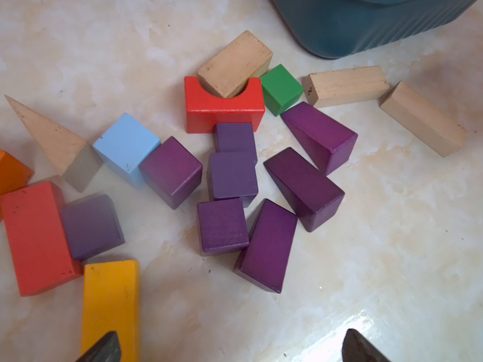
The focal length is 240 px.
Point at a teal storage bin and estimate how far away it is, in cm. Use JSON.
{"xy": [337, 27], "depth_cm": 19.7}
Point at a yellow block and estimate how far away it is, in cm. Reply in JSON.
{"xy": [111, 279], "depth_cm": 14.1}
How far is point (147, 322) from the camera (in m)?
0.153
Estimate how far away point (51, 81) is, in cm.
18.7
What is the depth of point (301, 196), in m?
0.175
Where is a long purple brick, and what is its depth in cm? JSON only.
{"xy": [325, 138], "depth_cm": 18.7}
